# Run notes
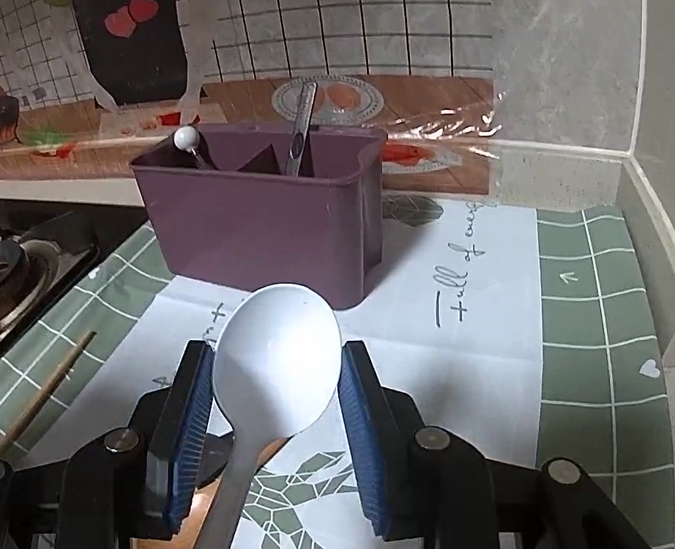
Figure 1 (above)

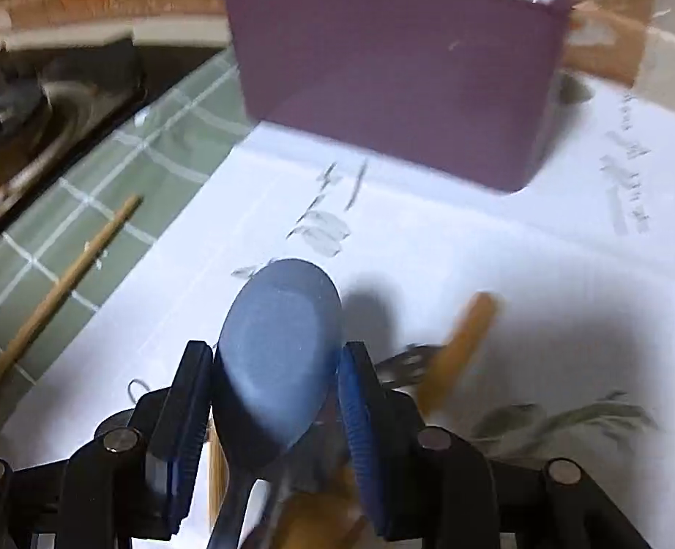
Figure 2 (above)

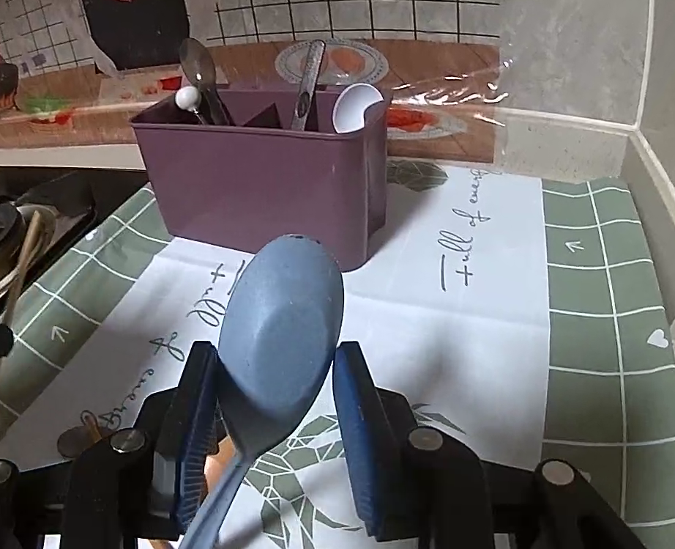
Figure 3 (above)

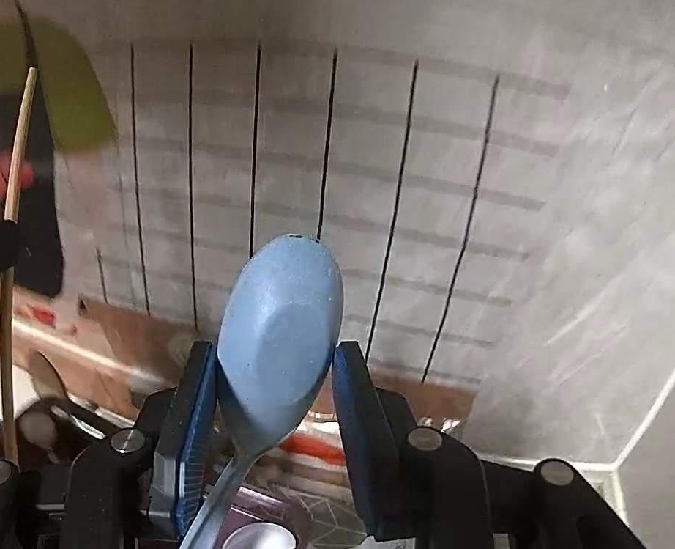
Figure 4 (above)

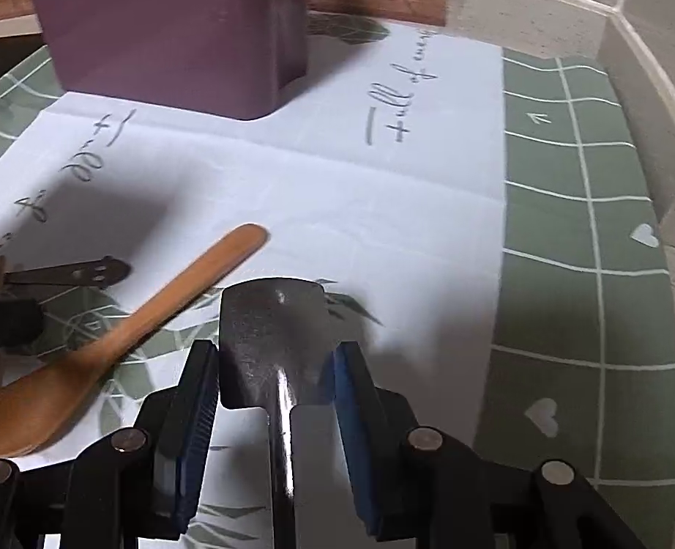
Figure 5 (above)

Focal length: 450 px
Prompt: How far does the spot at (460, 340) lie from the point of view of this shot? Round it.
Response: 17 cm

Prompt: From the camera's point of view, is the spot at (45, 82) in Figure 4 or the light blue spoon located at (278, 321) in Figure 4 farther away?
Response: the spot at (45, 82) in Figure 4

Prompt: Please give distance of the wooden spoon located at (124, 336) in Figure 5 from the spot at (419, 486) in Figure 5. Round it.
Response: 13 cm

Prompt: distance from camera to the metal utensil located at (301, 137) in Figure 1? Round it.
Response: 33 cm

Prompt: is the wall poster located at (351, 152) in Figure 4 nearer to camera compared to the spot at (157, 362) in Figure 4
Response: yes

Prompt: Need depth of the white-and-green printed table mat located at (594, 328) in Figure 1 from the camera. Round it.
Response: 28 cm

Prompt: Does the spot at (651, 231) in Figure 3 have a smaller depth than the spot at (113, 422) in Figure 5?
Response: no

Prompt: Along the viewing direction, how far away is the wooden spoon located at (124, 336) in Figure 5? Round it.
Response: 16 cm

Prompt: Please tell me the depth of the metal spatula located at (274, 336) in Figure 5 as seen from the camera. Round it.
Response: 13 cm

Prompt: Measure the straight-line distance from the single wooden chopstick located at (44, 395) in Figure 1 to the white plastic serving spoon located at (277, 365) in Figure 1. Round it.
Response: 25 cm

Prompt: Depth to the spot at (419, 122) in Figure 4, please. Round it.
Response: 22 cm

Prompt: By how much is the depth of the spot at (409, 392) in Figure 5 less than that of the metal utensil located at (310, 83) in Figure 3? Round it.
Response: 16 cm

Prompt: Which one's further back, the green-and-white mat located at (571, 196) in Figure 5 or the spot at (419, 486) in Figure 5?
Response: the green-and-white mat located at (571, 196) in Figure 5

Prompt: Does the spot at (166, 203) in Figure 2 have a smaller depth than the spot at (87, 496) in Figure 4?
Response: no

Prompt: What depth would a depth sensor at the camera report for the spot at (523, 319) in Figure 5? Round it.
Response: 17 cm

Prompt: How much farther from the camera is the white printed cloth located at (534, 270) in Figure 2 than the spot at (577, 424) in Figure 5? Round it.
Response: 5 cm

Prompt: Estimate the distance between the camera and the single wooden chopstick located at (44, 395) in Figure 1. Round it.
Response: 27 cm

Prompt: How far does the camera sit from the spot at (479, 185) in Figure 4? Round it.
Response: 23 cm

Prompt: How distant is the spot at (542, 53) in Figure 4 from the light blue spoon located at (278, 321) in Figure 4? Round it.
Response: 18 cm

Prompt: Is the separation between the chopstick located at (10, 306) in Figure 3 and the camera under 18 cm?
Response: no

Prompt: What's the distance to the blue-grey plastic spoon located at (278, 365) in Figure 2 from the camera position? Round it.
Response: 11 cm

